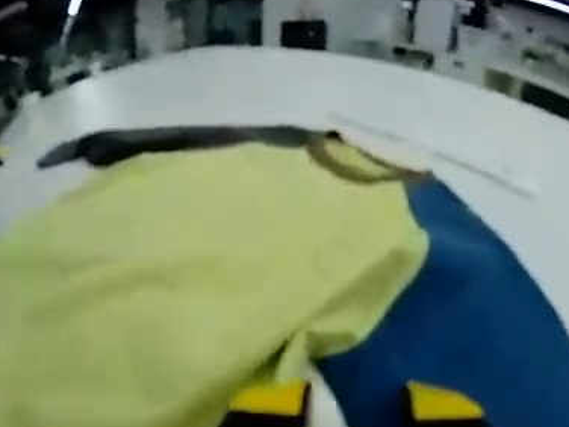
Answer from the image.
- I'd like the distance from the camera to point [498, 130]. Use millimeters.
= 416
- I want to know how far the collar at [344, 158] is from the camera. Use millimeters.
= 300
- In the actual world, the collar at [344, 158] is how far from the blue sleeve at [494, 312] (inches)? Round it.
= 8
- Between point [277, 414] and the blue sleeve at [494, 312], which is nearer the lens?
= point [277, 414]
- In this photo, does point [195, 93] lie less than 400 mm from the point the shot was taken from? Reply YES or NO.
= NO
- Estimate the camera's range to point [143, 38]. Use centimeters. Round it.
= 448
